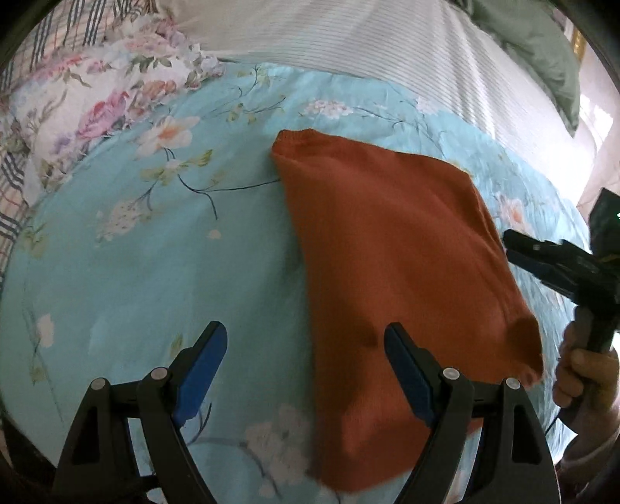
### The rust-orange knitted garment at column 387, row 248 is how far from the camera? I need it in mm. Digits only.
163

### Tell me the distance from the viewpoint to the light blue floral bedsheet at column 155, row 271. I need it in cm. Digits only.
16.4

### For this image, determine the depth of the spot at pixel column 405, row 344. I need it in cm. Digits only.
9.3

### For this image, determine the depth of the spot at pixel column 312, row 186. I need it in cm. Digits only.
18.7

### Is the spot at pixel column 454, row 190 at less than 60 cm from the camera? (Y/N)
Y

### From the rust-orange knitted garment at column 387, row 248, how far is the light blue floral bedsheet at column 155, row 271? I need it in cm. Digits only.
17.9

